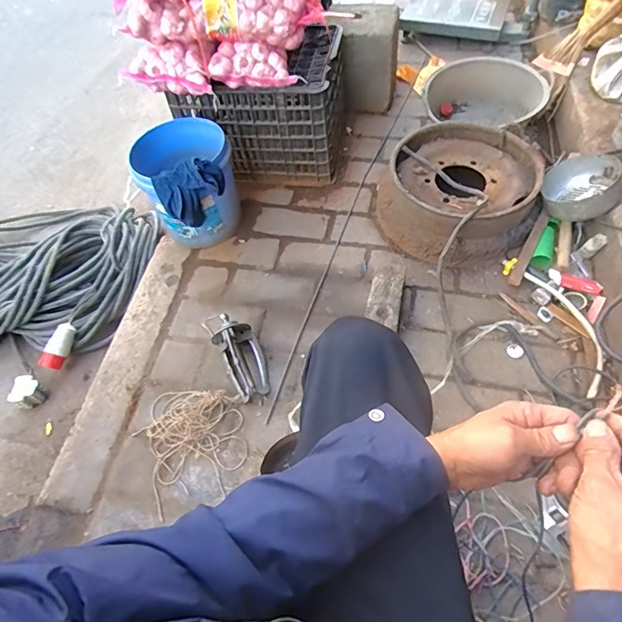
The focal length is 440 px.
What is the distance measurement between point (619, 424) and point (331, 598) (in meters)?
0.29

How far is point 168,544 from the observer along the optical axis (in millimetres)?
358

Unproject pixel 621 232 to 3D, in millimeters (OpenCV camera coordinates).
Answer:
(743, -188, 1055)

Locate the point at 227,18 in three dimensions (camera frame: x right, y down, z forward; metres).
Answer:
(-0.204, -0.716, 1.081)

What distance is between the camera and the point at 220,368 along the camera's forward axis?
1082mm

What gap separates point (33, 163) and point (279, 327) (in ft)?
6.76

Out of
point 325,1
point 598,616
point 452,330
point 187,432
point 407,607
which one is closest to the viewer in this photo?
point 598,616

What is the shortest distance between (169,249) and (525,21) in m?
1.77

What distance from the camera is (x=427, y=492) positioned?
410 millimetres

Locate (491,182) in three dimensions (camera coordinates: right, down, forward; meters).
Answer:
(0.508, -0.363, 1.242)

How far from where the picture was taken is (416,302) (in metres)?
1.16

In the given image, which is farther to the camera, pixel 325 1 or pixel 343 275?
pixel 325 1

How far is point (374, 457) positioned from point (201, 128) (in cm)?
113.6

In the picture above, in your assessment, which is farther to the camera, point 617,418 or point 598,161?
point 598,161

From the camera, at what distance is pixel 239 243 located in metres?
1.34

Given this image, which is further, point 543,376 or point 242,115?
point 242,115

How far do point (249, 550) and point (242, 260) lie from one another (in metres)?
1.00

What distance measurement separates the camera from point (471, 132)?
52.65 inches

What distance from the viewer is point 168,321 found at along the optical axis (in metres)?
1.21

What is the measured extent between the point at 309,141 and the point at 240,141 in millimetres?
222

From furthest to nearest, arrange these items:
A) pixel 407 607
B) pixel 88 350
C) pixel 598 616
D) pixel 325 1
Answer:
pixel 325 1 > pixel 88 350 > pixel 407 607 > pixel 598 616

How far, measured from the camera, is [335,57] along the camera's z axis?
131.8 cm

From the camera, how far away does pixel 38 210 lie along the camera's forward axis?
195.4cm
